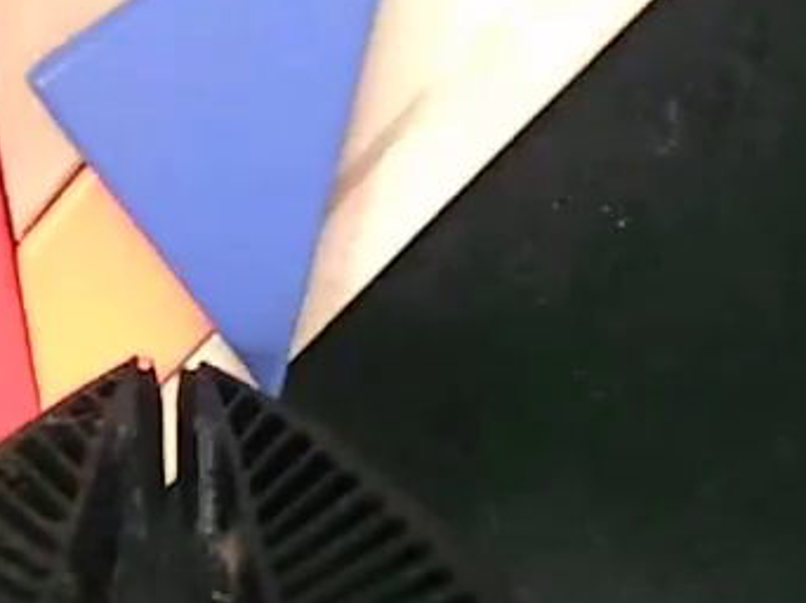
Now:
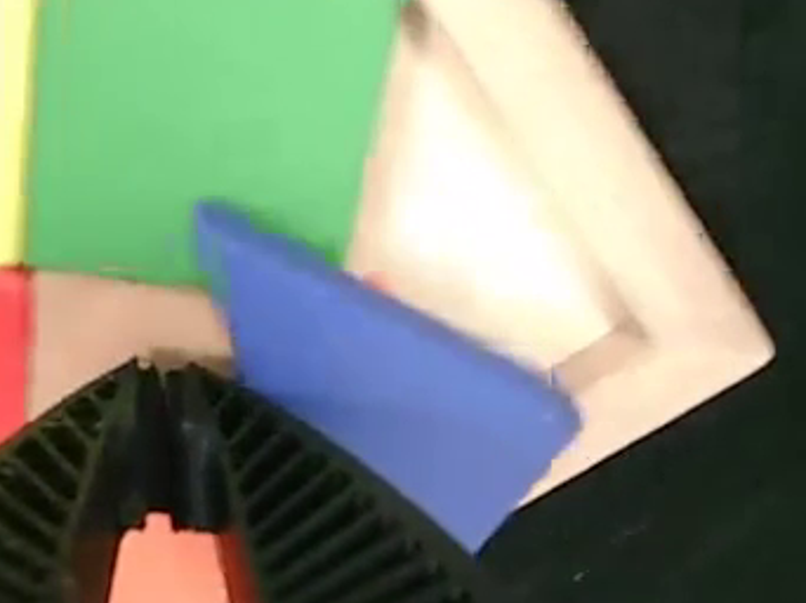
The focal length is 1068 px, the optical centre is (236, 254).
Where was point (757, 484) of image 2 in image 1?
[777, 54]
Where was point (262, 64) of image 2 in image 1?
out of view
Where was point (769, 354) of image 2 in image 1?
out of view
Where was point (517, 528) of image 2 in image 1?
[528, 162]
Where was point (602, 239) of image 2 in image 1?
out of view
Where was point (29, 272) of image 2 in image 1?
out of view
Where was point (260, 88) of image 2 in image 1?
out of view
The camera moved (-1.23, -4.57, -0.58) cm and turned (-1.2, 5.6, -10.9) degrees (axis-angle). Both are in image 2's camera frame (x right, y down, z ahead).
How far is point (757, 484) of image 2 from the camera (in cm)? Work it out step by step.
Same point in image 1: (777, 54)
Lens distortion: small
Without the rotation = (777, 54) rotated by (1.2, -5.6, 10.9) degrees = (682, 132)
Shift in y = 132 − 484 = -352 px
Pixels from centre = 132 − 254 = -122 px
Depth = (focal length × move down − pixels from centre × move ahead) ÷ shift = (1068 × (-4.57) − (-122) × (-0.58)) ÷ (-352) = (-4880.76 − 70.76) ÷ (-352) = -4951.52 ÷ (-352) = 14.1 cm
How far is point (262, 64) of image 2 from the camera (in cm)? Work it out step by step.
Same point in image 1: out of view, so can't triangulate
Estimated depth ≈ 11.3 cm
